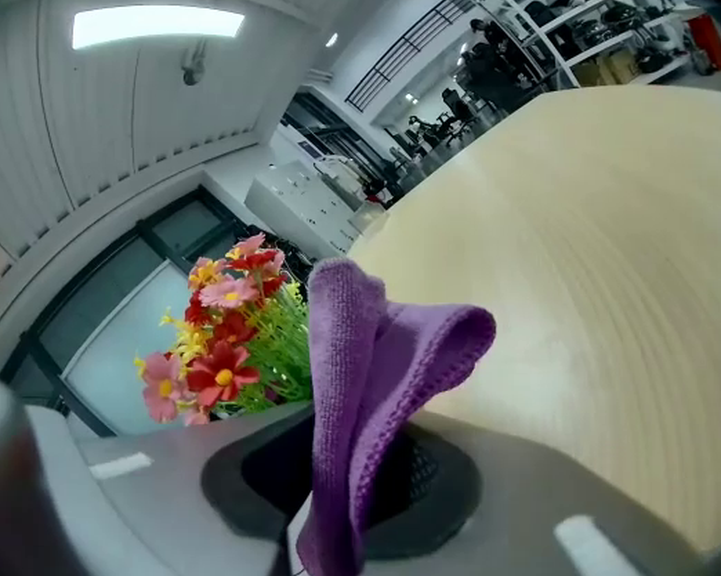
Tell me the distance between the camera and the spot at pixel (x=515, y=221).
0.23 meters.
Give me the depth of the spot at pixel (x=311, y=221).
2.27 meters.
distance from camera to the spot at pixel (x=283, y=129)?
3.44 meters.
Give me the direct distance from the spot at pixel (x=261, y=162) to the spot at pixel (x=228, y=238).
1.32 meters.
Which is farther from the spot the photo was taken from, the spot at pixel (x=228, y=238) or the spot at pixel (x=513, y=253)?
The spot at pixel (x=228, y=238).
